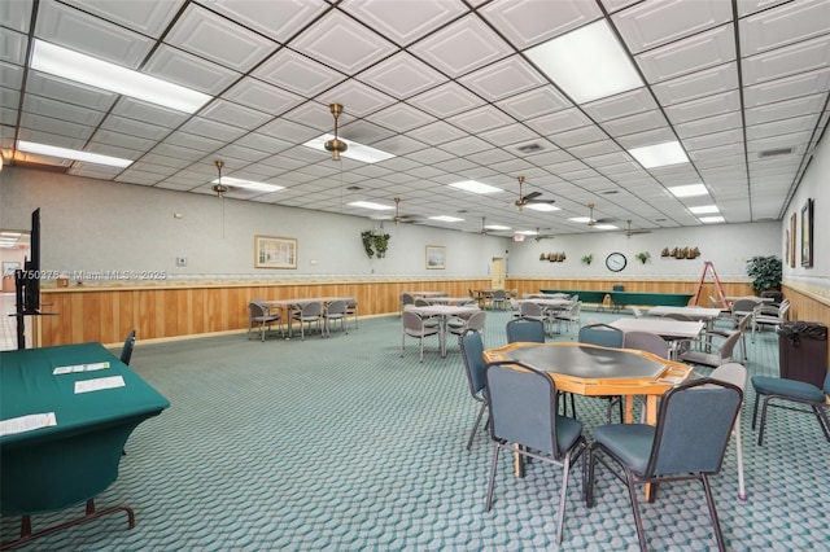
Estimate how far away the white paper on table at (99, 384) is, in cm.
220.3
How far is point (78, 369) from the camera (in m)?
2.56
